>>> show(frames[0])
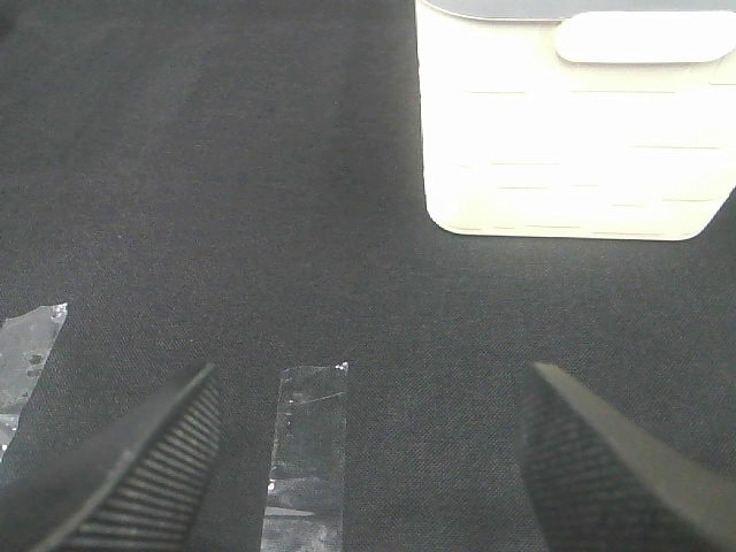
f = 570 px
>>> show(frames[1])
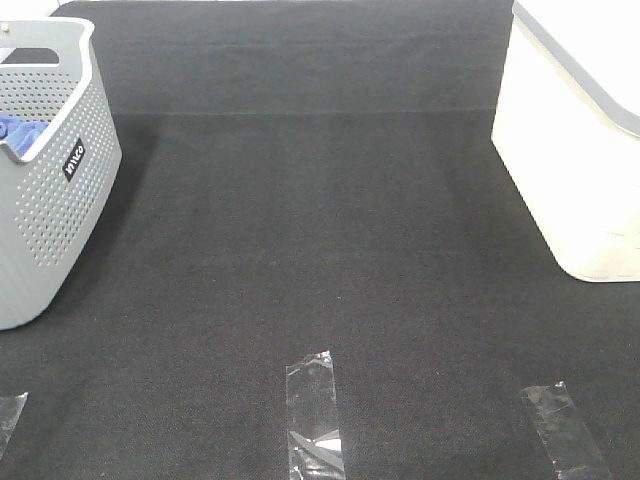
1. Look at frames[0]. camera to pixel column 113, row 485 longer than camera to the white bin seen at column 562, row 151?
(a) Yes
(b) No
(b) No
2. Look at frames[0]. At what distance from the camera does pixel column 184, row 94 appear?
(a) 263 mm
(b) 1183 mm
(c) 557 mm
(c) 557 mm
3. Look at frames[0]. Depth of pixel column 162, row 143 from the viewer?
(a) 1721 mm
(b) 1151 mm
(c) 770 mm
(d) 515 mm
(d) 515 mm
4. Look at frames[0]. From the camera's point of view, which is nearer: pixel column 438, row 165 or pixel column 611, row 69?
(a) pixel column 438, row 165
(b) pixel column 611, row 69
(b) pixel column 611, row 69
